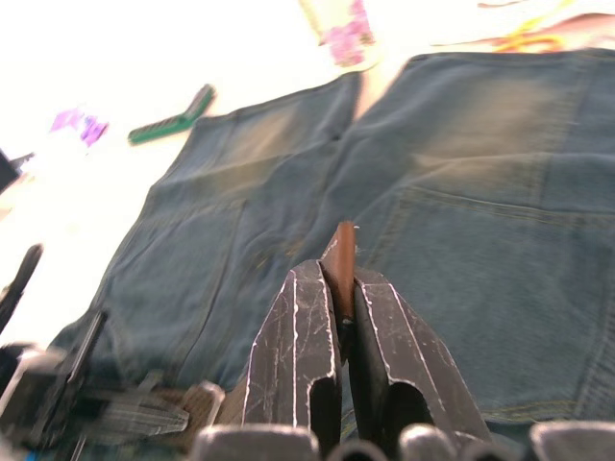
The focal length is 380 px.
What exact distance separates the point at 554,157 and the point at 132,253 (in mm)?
399

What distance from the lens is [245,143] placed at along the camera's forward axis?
0.470m

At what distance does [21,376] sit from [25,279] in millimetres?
70

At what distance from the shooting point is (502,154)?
29.8cm

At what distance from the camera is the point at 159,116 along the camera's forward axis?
62.6 centimetres

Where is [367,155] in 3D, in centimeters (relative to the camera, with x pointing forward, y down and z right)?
(32.9, -6.5, 5.3)

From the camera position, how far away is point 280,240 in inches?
12.51

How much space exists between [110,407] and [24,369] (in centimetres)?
5.1

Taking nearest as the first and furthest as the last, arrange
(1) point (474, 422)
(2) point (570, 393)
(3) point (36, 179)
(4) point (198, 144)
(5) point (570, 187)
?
1. (1) point (474, 422)
2. (2) point (570, 393)
3. (5) point (570, 187)
4. (4) point (198, 144)
5. (3) point (36, 179)

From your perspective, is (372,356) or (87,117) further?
(87,117)

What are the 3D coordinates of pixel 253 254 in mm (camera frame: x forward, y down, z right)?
(321, 22, -46)

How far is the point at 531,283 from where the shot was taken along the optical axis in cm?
22.6

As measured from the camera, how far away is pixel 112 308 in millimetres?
354

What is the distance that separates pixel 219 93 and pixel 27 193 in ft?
1.357

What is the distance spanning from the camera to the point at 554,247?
0.233 metres

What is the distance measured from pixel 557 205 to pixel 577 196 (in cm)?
1.2

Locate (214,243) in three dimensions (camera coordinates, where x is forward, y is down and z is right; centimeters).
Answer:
(35.6, 1.3, -8.7)

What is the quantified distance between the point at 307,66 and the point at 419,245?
0.396m

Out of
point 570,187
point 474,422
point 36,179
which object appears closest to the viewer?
point 474,422

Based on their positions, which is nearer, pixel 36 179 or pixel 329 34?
pixel 329 34

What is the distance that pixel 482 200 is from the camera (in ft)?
0.891

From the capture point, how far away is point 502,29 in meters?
0.417
